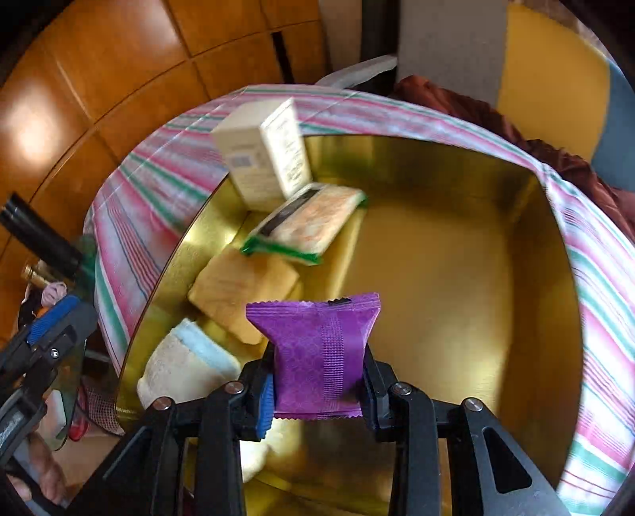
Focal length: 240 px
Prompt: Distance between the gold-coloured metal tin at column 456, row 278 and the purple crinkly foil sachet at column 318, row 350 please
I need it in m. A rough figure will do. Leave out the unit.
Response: 0.13

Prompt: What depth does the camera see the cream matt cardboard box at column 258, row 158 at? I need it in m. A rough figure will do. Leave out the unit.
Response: 0.17

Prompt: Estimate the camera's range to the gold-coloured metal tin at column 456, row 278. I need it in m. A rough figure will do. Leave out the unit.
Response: 0.16

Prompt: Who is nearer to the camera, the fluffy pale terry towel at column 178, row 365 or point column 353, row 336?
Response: point column 353, row 336

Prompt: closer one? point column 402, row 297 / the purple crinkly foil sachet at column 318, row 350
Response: purple crinkly foil sachet at column 318, row 350

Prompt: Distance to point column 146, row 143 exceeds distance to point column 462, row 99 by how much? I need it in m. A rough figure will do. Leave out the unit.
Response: 0.16

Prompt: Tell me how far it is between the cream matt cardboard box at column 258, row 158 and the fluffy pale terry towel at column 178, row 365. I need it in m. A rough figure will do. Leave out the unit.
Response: 0.15

